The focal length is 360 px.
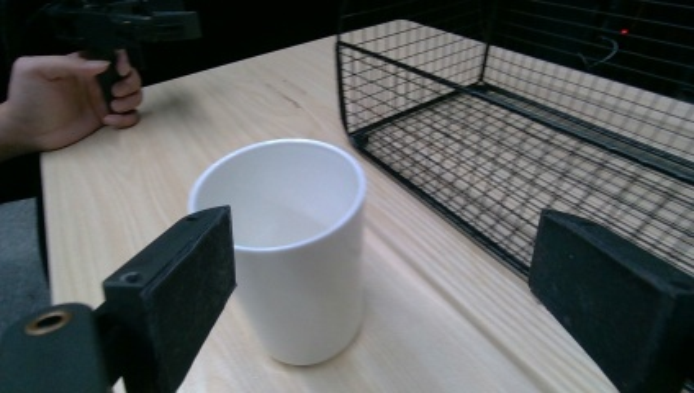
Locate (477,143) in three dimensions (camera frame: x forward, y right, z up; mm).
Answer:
(347, 128, 52)

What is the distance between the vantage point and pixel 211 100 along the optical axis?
1.471 ft

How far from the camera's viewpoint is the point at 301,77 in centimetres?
49.2

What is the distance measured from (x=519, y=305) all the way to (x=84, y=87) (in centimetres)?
45.4

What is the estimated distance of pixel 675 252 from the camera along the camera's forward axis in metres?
0.24

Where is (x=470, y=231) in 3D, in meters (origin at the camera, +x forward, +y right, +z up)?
(0.251, 0.088, -0.025)

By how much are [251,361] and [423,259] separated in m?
0.13

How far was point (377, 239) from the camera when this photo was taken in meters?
0.26

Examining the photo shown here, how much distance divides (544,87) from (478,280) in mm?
314

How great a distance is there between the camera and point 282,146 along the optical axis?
0.18 metres

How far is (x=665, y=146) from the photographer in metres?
0.33

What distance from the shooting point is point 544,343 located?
0.648 feet

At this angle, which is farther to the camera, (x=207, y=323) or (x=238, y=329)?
(x=238, y=329)

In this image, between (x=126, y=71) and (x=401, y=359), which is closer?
(x=401, y=359)

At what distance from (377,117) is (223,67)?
27.9 cm

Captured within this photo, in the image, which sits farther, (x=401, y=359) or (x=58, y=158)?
(x=58, y=158)

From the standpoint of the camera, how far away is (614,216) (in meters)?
0.27
